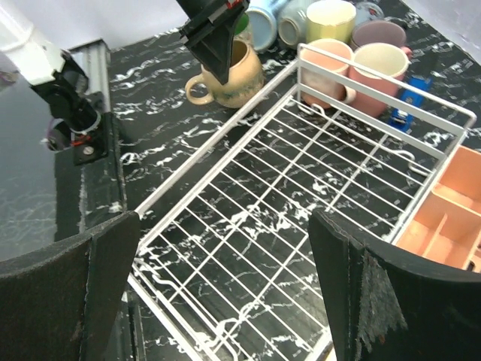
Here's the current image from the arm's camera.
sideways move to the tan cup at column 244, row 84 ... 2.0 centimetres to the right.
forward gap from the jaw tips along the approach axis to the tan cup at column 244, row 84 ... 34.0 centimetres.
